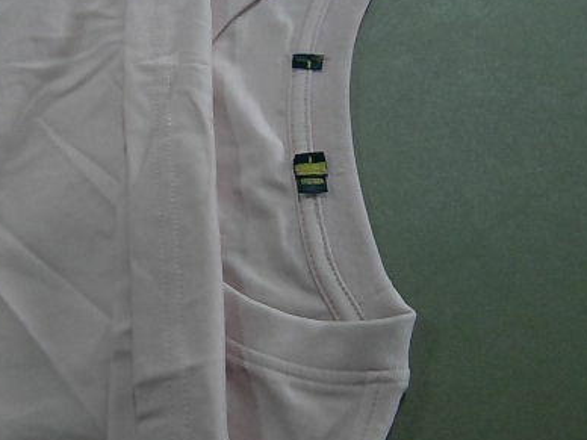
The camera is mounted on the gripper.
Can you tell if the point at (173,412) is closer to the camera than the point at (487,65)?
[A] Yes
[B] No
[A] Yes
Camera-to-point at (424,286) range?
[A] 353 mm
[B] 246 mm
[B] 246 mm
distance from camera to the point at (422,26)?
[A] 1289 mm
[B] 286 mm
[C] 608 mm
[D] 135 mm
[B] 286 mm
